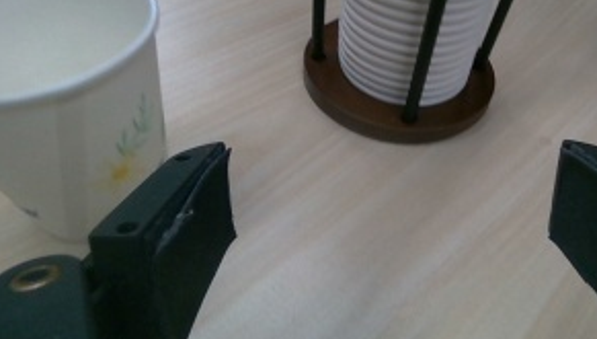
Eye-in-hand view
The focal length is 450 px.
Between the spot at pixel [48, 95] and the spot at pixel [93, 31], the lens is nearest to the spot at pixel [48, 95].
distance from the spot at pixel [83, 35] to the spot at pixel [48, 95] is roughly 2.6 in
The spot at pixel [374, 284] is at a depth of 6.8 in.
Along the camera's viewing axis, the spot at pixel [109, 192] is 6.3 in out.
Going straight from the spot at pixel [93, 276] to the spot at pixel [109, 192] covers 3.7 in.
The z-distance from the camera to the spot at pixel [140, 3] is 6.0 in.
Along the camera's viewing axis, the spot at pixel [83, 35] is 6.8 in out.
